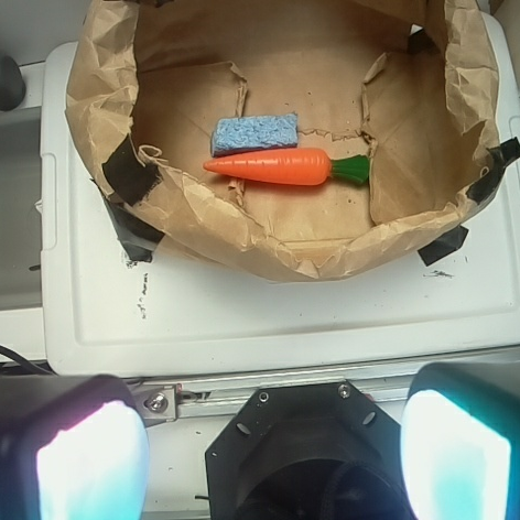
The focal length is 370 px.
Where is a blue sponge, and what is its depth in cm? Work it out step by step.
Position in the image: (253, 131)
Opposite edges: (212, 138), (297, 131)
Apparent span = √((297 - 212)² + (138 - 131)²) = 85 px
True span ≈ 6.7 cm
Depth = focal length × true span / apparent span = 370 × 6.7 / 85 = 29.2 cm
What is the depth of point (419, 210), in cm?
28.5
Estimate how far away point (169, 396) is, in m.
0.281
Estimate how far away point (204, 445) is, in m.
0.285
